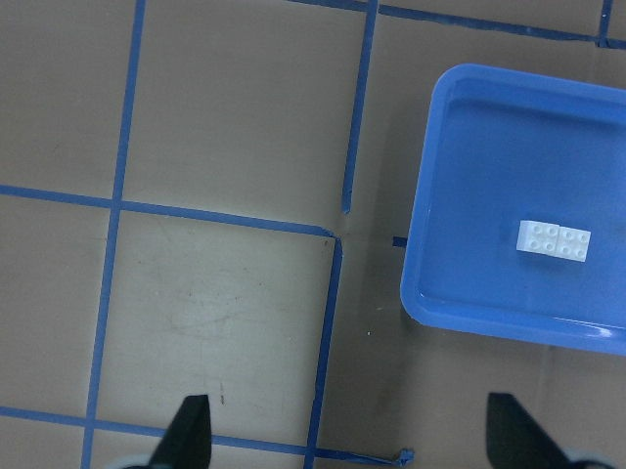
Need depth of the point at 151,171 from the camera. Report lengths in metres. Answer: 0.479 m, roughly.
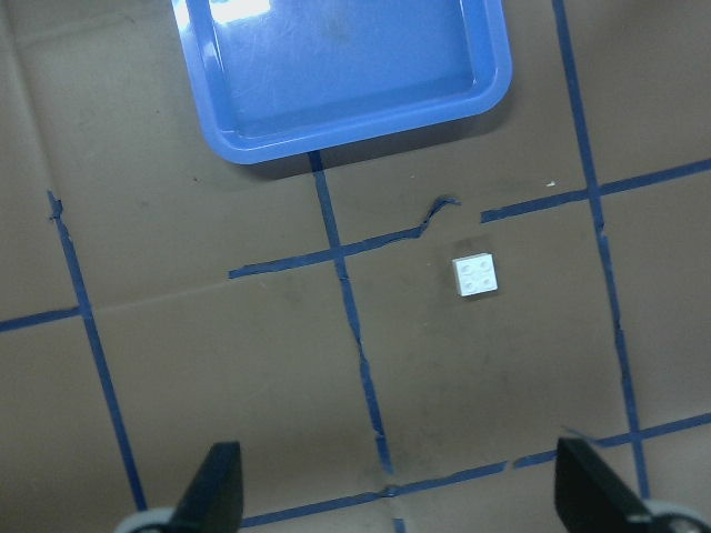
Need depth of the point at 190,403 from the camera. Report lengths in metres. Answer: 0.490 m, roughly.
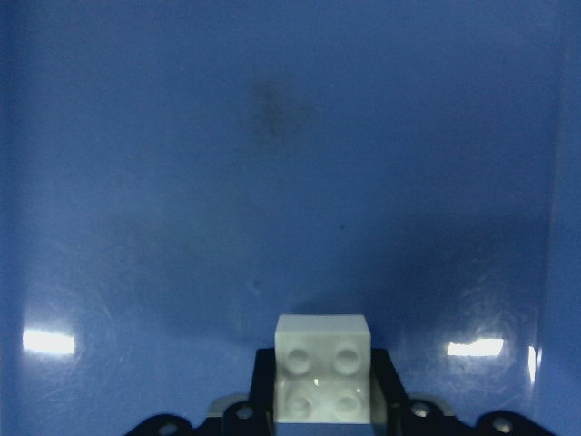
Need depth of the point at 558,416 from the camera. Report lengths in metres. Answer: 0.153 m, roughly.
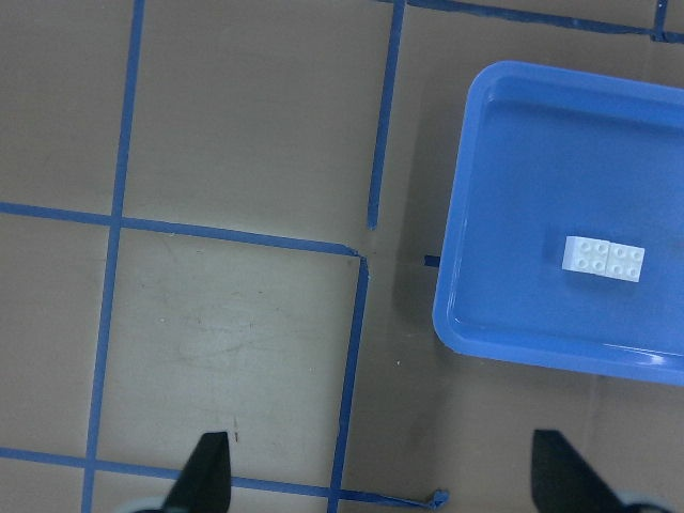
Need depth of the point at 341,353 from the camera. Report lengths in metres. Answer: 0.480 m, roughly.
